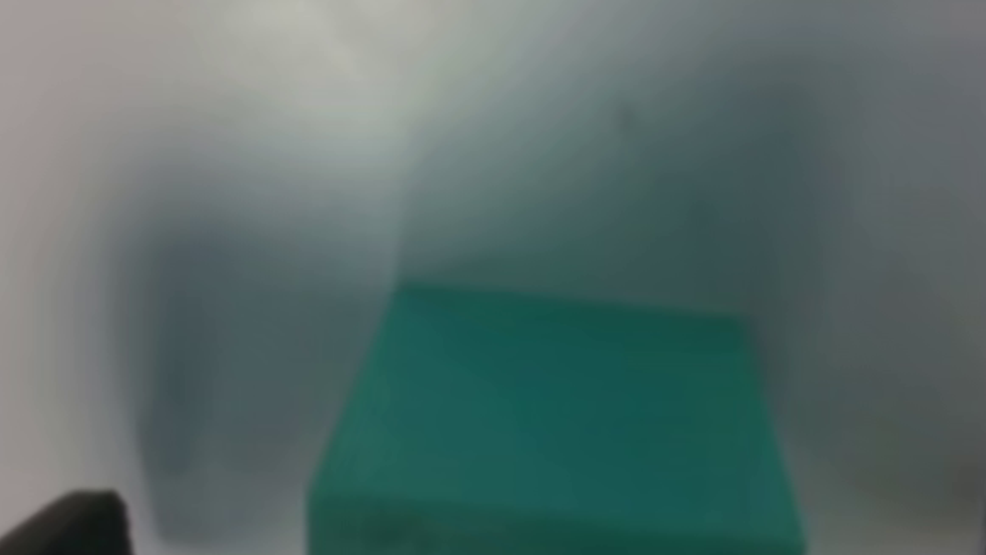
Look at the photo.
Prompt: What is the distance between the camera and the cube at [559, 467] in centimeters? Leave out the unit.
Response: 8.6

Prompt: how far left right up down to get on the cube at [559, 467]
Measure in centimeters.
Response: right 0.0; up 2.5

